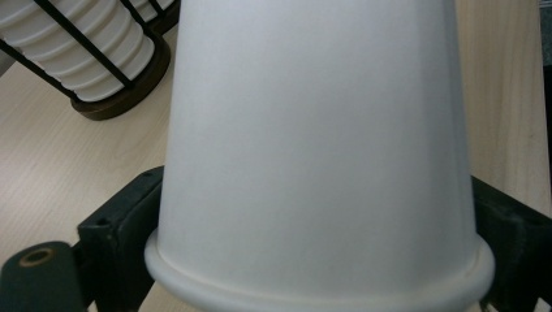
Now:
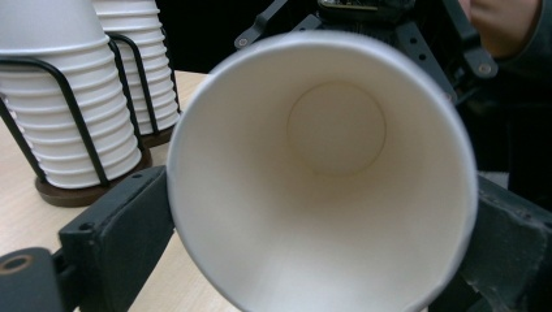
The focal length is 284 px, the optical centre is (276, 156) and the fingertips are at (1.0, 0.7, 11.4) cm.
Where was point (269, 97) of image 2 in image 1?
out of view
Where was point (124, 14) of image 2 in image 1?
out of view
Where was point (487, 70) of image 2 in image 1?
out of view
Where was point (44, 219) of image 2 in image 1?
[94, 134]
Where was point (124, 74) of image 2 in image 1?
out of view
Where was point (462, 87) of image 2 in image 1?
out of view
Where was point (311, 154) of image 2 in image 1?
out of view
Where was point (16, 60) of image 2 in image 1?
out of view
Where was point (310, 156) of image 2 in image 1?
out of view
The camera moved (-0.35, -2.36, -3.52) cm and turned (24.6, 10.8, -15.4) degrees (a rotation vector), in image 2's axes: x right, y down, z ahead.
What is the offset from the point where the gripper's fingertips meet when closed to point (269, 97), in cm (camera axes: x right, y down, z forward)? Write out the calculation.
Same point in image 1: out of view, so can't triangulate
Depth by eye ≈ 9.6 cm
Right of the camera = (x - centre x) × depth / focal length = (269 - 276) × 9.6 / 284 = -0.2 cm
Down from the camera = (y - centre y) × depth / focal length = (97 - 156) × 9.6 / 284 = -2.0 cm
Offset = (right, down, depth) - fingertips = (-0.2, -2.0, 9.6) - (1.0, 0.7, 11.4) = (-1.2, -2.7, -1.8) cm
Between the fingers? no
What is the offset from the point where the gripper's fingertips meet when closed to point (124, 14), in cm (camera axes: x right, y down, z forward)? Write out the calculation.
Same point in image 1: out of view, so can't triangulate
Depth by eye ≈ 27.5 cm
Right of the camera ≈ -14.9 cm
Down from the camera ≈ -13.9 cm
Offset = (right, down, depth) - fingertips = (-14.9, -13.9, 27.5) - (1.0, 0.7, 11.4) = (-15.9, -14.6, 16.1) cm
Between the fingers? no
